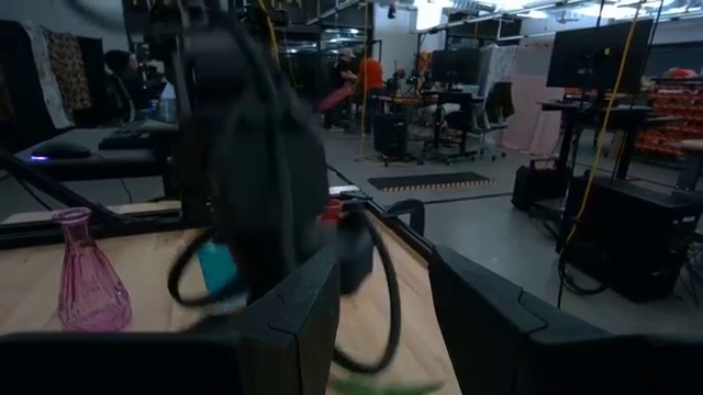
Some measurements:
Between pixel x=7, y=25 and pixel x=579, y=99, the nearer to the camera turns out to be pixel x=579, y=99.
Checking pixel x=275, y=19 against pixel x=412, y=184, the farther from the camera turns out to be pixel x=412, y=184.
Along the camera's viewing axis, pixel x=599, y=303 is 1.88 m out.
Of pixel x=379, y=131 and pixel x=506, y=185, the camera is farther from pixel x=379, y=131.
A string stretched from pixel x=599, y=303 to pixel x=7, y=25 would measure 5.62 m.
From pixel x=579, y=99 to pixel x=379, y=131 it is 2.62 m.
